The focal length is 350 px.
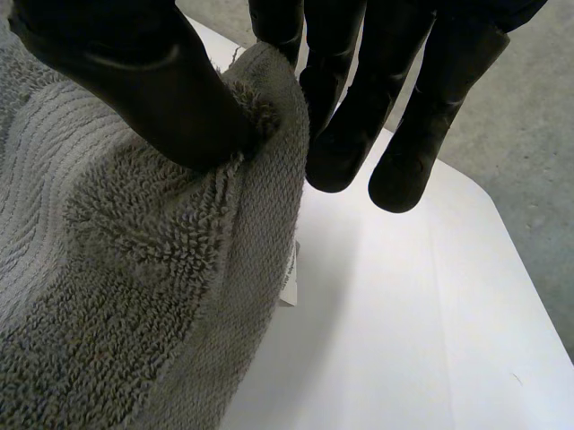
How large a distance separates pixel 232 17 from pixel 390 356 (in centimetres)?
53.0

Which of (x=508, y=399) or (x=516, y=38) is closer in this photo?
(x=508, y=399)

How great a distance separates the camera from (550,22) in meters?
0.440

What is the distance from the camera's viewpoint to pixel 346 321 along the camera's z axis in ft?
0.627

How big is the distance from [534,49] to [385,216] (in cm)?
36.2

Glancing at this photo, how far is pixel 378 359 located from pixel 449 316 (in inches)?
3.28

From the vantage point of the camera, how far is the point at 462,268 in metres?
0.297

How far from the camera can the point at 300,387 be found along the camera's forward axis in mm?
153

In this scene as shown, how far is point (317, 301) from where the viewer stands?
0.191 m

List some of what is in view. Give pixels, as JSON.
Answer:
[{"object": "towel", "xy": [117, 287]}]

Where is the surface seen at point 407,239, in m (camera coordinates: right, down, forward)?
(0.101, 0.023, 0.288)

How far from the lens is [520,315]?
0.283 m

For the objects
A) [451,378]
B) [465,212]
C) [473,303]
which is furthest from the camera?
[465,212]

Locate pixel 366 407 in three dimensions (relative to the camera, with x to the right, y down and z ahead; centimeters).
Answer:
(3.8, 9.0, 16.2)

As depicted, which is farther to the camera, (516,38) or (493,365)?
(516,38)

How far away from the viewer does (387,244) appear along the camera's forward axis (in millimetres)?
267

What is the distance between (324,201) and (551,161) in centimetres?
44.6

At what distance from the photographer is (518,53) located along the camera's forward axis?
463mm
